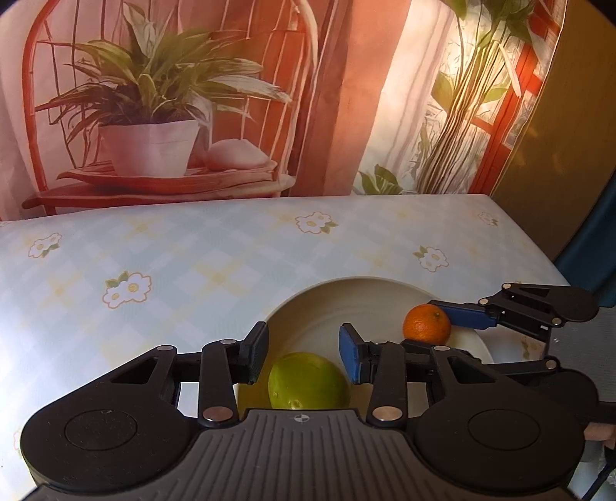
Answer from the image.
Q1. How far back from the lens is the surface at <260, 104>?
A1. Roughly 0.309m.

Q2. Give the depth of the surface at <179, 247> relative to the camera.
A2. Roughly 0.237m.

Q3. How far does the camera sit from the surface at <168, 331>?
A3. Roughly 0.182m.

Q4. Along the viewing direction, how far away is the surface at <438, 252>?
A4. Roughly 0.295m.

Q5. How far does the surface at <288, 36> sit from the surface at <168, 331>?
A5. Roughly 0.318m.

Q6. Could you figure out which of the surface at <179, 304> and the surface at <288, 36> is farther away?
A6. The surface at <288, 36>.

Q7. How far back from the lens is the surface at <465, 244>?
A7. Roughly 0.318m.

